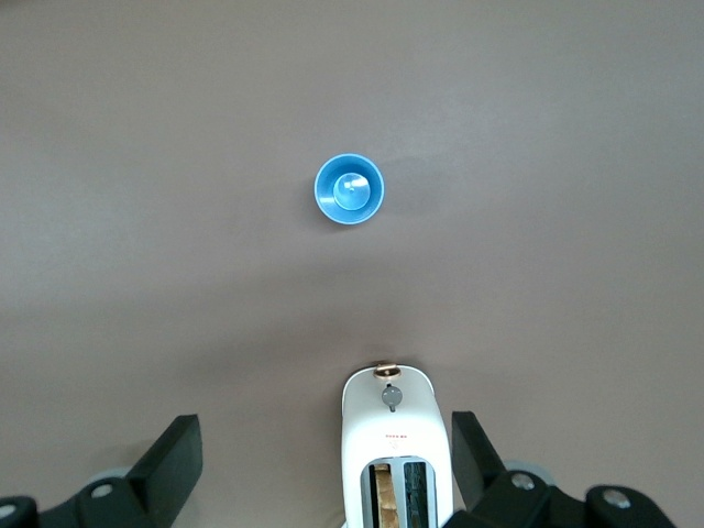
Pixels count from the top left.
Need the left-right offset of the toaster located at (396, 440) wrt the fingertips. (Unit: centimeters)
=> Right 6.3 cm
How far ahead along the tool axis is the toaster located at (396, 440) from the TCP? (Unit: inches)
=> 12.4 in
